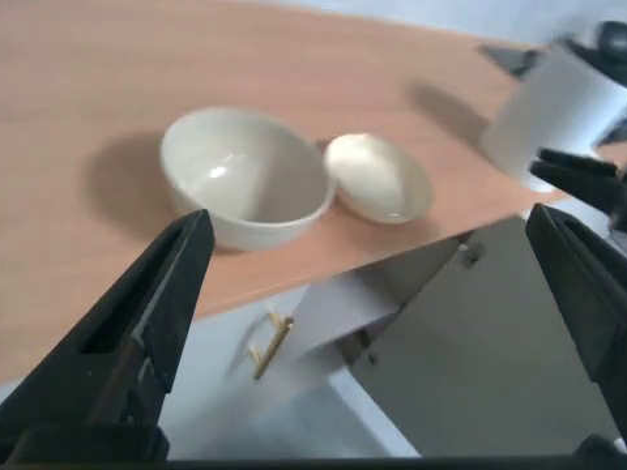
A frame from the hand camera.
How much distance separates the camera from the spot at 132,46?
~19.7 inches
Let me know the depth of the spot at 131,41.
~20.0 inches
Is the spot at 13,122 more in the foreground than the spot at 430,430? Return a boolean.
true
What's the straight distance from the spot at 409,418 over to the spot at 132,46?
~36.5 inches
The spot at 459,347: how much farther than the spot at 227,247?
~17.9 inches
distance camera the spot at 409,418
~39.1 inches
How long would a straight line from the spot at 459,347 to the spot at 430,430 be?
~10.2 inches
